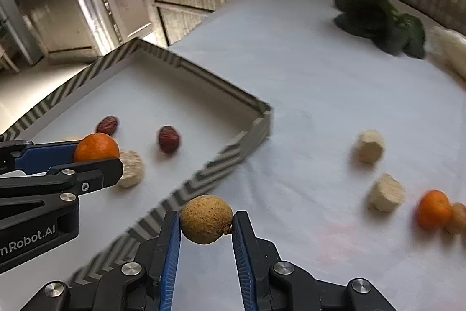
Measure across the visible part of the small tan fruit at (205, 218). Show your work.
Physical size ~ 2.2 cm
Edge pixels: (195, 197), (216, 239)
Size in pixels = sqrt((216 - 195)**2 + (239 - 197)**2) = 47 px
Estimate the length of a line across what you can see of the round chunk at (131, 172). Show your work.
Physical size ~ 3.1 cm
Edge pixels: (130, 187), (133, 150)
Size in pixels = sqrt((133 - 130)**2 + (187 - 150)**2) = 37 px
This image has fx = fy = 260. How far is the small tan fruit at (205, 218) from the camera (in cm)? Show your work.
Distance from the camera = focal length * physical size / size in pixels = 260 * 2.2 / 47 = 12.2 cm
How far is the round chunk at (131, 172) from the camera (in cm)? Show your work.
Distance from the camera = focal length * physical size / size in pixels = 260 * 3.1 / 37 = 21.8 cm
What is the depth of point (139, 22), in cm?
189.7
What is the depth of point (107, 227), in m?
0.20
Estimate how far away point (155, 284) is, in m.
0.07
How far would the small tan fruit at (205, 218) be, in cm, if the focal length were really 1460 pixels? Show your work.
Distance from the camera = focal length * physical size / size in pixels = 1460 * 2.2 / 47 = 68.3 cm
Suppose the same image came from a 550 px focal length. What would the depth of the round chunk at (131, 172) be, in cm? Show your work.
Distance from the camera = focal length * physical size / size in pixels = 550 * 3.1 / 37 = 46.1 cm
